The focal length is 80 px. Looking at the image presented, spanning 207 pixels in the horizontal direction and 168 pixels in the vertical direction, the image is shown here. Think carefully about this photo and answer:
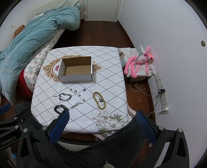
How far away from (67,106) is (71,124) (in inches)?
3.72

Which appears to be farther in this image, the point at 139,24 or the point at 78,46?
the point at 139,24

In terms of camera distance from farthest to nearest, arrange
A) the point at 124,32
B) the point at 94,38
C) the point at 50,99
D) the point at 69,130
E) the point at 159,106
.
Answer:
1. the point at 124,32
2. the point at 94,38
3. the point at 159,106
4. the point at 50,99
5. the point at 69,130

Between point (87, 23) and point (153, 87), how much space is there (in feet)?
6.838

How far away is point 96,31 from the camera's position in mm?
1389

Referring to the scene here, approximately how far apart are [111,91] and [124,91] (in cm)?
7.6

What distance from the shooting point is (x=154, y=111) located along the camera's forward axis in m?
0.743

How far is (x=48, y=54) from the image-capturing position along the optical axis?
489 mm

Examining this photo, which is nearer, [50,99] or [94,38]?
[50,99]

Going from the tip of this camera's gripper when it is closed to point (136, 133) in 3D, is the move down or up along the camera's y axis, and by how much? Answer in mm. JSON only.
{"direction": "down", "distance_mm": 158}

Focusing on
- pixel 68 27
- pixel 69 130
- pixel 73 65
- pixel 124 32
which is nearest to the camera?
pixel 69 130

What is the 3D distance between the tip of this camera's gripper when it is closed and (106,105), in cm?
26.4

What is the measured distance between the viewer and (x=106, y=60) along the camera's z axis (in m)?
0.497

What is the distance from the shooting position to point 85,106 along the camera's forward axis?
0.376m

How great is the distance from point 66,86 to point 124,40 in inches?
56.98

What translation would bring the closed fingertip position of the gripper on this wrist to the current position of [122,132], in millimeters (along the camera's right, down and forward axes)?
(84, 162, 176)

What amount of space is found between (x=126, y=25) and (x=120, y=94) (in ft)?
5.407

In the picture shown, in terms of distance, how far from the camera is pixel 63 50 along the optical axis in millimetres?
513

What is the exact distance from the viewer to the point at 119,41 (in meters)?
1.297

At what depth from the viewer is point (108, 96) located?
40.7 cm

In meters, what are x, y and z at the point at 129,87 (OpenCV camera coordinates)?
(0.321, -0.001, 0.929)

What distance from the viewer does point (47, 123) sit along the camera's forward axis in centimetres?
31.5

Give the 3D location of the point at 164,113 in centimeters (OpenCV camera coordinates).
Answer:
(61.2, 25.6, 59.5)

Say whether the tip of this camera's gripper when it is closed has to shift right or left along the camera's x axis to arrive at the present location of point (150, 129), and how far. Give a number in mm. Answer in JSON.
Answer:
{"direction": "right", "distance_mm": 52}

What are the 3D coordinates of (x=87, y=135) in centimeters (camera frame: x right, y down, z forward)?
(-15.8, 46.9, 67.9)

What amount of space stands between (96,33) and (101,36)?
6.71 inches

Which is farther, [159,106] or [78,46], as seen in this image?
[159,106]
